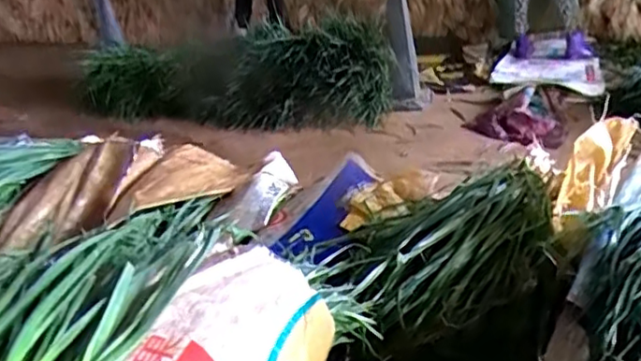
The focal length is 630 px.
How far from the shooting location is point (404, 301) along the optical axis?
101.7 centimetres

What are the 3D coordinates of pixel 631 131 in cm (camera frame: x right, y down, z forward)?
(60.4, -9.6, 121.6)

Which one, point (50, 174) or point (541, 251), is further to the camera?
point (50, 174)

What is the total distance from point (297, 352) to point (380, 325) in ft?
0.950

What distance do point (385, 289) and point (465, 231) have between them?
0.612ft

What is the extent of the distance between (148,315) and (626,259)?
0.676m

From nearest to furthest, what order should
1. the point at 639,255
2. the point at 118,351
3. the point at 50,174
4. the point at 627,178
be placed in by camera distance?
the point at 118,351 → the point at 639,255 → the point at 627,178 → the point at 50,174

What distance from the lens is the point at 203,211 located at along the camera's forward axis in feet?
4.405

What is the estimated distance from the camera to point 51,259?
702 mm

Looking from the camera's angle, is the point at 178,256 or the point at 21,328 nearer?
the point at 21,328

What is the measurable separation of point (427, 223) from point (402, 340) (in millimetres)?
243

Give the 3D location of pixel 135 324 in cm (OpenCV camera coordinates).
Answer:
(-18.4, 14.3, 62.8)

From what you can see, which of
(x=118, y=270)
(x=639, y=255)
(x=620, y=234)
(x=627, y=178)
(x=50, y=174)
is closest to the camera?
(x=118, y=270)

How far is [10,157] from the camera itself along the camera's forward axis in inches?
55.21

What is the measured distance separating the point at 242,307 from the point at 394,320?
0.345 m

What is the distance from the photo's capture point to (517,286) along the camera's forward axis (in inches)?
40.35

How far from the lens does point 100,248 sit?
2.425 ft

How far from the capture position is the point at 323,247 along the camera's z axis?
1.148 meters

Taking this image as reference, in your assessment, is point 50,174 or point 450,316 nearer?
point 450,316

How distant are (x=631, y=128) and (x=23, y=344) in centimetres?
110.6

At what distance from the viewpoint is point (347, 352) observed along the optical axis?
37.74 inches

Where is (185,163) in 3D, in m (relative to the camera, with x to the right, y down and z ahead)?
(-0.318, -0.041, 1.490)

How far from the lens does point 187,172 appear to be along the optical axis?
144.1cm
